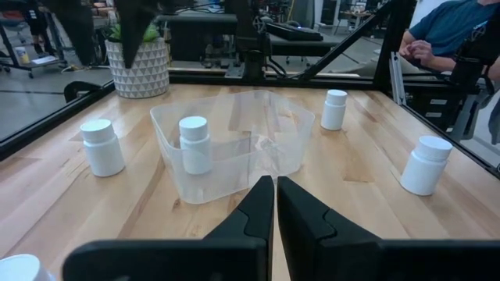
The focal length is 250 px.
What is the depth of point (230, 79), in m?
0.738
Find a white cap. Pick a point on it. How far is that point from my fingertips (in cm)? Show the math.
Where the fingertips would meet: pixel (275, 187), depth: about 11.0 cm
White cap: pixel (193, 124), depth: about 31.7 cm
Forward = object depth - fingertip depth = 31.7 - 11.0 = 20.7 cm
Right of the fingertips: about -8.4 cm
Down from the fingertips: about -4.3 cm
Total distance = sqrt(forward^2 + right^2 + down^2) = sqrt(20.7^2 + (-8.4)^2 + (-4.3)^2) = 22.7 cm
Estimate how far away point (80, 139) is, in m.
0.440
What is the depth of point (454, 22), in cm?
108.4
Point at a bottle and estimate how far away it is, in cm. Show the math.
Position in the image: (105, 157)
Edge pixels: (94, 120), (110, 175)
Span in pixels = sqrt((110 - 94)^2 + (175 - 120)^2) = 57 px
Actual span: about 7.6 cm
Distance = focal length * actual span / span in pixels = 250 * 7.6 / 57 = 33.3 cm
